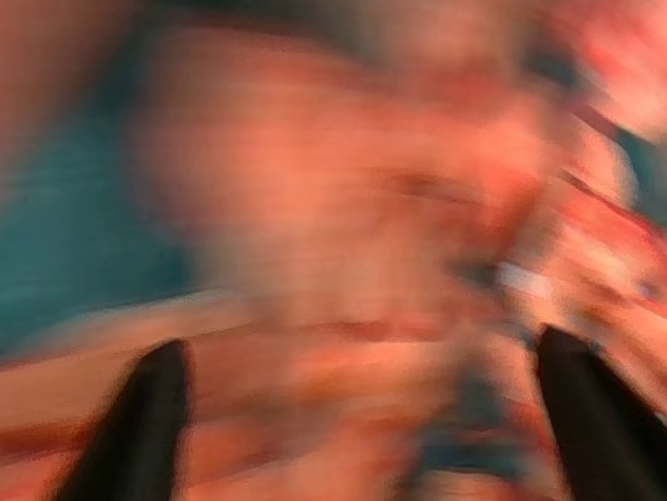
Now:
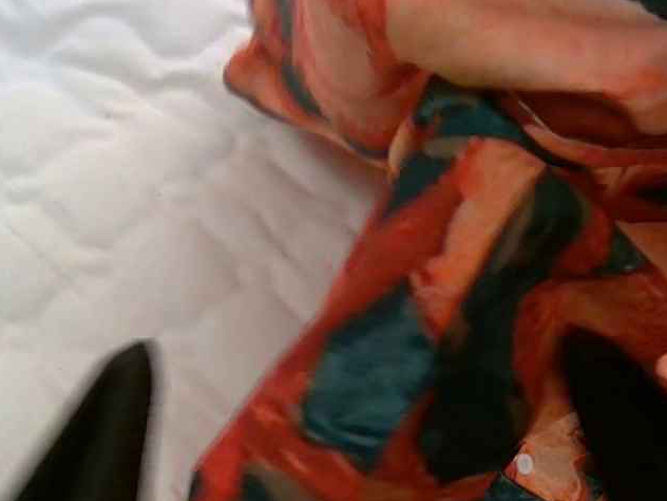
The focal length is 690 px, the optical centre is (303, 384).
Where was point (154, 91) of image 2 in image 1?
out of view
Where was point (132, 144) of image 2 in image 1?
out of view
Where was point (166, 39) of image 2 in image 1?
out of view
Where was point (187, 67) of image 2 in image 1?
out of view
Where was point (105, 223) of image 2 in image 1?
out of view
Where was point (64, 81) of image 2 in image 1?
out of view
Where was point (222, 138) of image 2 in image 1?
out of view
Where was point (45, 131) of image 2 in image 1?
out of view
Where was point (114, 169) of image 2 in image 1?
out of view
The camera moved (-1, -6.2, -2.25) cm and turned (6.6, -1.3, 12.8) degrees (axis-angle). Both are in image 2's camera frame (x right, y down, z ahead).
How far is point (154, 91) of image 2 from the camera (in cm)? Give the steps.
In image 1: out of view, so can't triangulate
Depth ≈ 42.4 cm
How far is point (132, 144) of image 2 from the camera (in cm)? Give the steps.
In image 1: out of view, so can't triangulate
Depth ≈ 41.7 cm
